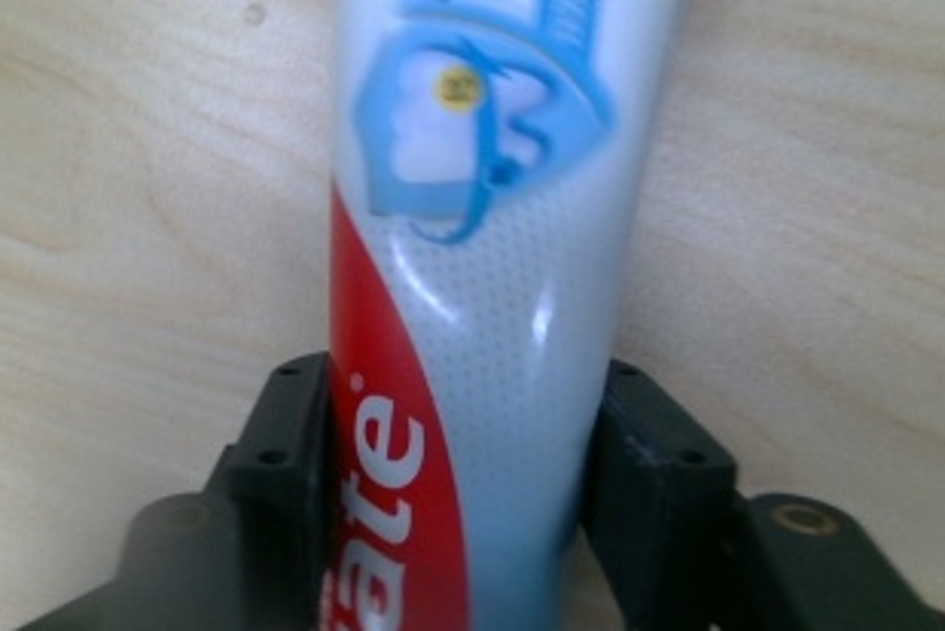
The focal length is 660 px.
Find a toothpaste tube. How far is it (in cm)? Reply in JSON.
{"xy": [498, 89], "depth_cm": 6.8}
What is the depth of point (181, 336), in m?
0.12
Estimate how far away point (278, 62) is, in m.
0.11
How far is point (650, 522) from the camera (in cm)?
6.9
